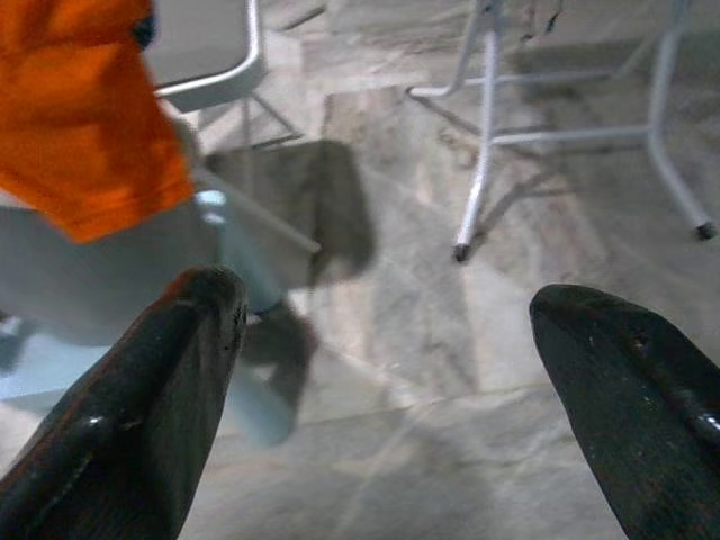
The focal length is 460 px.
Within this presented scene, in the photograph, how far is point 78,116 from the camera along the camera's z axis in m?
0.337

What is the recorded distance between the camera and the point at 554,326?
9.1cm

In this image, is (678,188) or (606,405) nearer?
(606,405)

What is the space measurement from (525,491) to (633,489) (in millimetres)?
750

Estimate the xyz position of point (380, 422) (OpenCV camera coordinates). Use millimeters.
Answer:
(28, 267, 799)

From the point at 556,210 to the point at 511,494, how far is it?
1.998 feet

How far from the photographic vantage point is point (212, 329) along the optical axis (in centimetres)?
7.7

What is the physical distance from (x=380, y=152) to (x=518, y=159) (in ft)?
1.135

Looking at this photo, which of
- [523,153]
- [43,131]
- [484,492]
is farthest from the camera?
[523,153]

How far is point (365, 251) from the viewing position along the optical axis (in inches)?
39.63

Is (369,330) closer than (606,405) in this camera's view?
No

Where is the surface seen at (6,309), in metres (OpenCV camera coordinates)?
(-0.384, 0.043, 0.486)

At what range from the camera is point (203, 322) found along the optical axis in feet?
0.240

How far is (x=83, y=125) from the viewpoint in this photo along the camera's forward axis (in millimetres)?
343

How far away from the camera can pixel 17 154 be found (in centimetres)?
32.3

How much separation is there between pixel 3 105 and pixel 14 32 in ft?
0.155

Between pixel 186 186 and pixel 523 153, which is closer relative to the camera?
pixel 186 186

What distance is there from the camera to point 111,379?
5.9 cm

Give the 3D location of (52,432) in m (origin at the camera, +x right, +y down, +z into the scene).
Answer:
(-0.038, 0.020, 0.055)

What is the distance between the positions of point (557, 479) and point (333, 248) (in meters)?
0.611

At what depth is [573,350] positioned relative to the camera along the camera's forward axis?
0.084m

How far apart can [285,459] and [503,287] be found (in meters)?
0.526

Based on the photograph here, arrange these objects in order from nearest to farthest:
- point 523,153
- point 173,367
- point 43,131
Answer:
point 173,367
point 43,131
point 523,153
